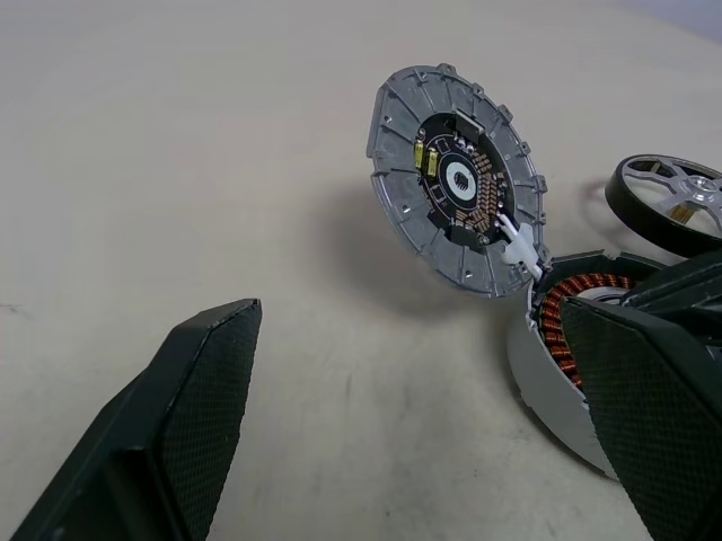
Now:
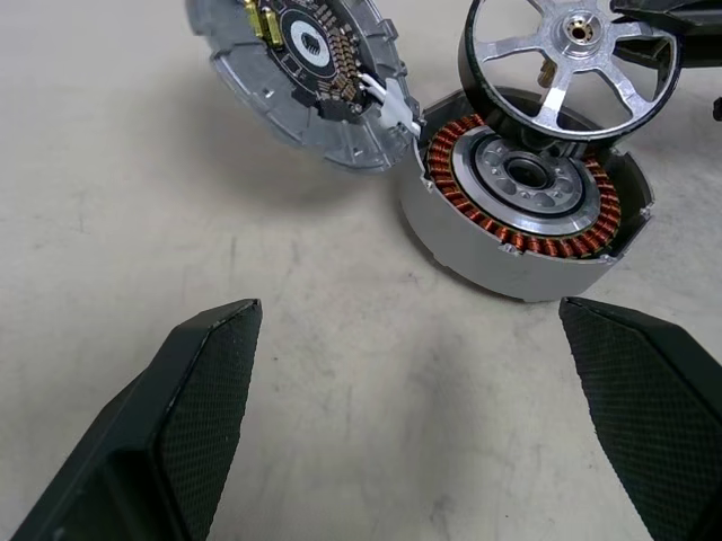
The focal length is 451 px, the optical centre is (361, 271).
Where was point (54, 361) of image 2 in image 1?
hidden
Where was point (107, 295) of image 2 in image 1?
hidden
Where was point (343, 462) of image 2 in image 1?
out of view
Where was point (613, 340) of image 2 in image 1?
on the gripper
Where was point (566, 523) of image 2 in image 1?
out of view
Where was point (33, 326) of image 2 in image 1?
hidden
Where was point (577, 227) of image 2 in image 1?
hidden
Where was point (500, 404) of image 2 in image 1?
out of view
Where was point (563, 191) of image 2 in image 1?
hidden
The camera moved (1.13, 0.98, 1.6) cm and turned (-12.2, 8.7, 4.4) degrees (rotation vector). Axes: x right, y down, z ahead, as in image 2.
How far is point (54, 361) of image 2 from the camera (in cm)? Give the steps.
In image 1: hidden, so can't triangulate
Depth by eye ≈ 12.1 cm
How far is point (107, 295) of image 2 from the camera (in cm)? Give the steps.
In image 1: hidden, so can't triangulate
Depth by eye ≈ 13.5 cm
